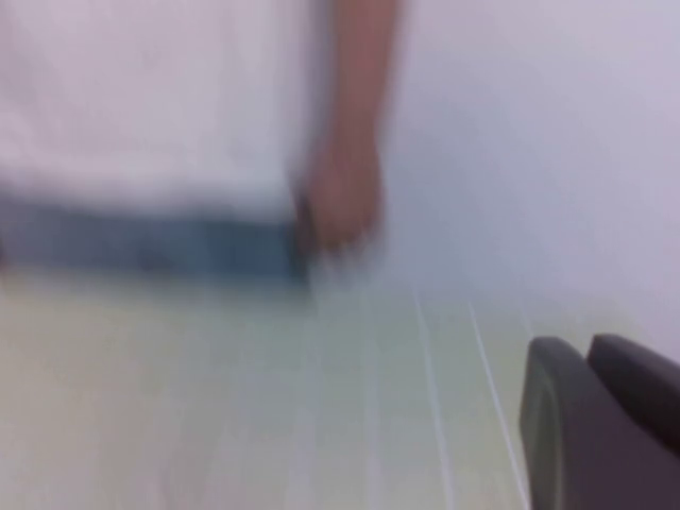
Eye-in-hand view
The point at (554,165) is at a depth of 0.665m.
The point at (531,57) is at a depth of 0.612m.
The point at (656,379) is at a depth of 0.097m.
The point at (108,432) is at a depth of 0.437m.
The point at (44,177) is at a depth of 0.584m.
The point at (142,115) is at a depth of 0.552m.
